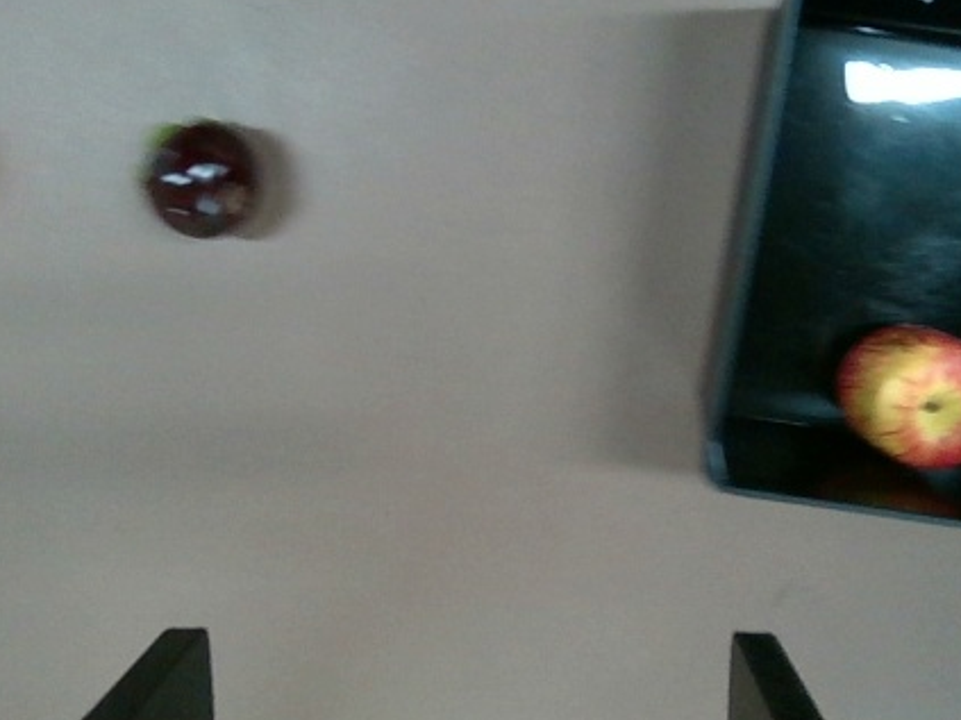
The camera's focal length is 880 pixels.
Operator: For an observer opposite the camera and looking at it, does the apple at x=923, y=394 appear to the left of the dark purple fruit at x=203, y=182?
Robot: Yes
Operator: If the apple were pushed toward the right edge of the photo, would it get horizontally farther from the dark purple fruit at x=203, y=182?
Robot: Yes
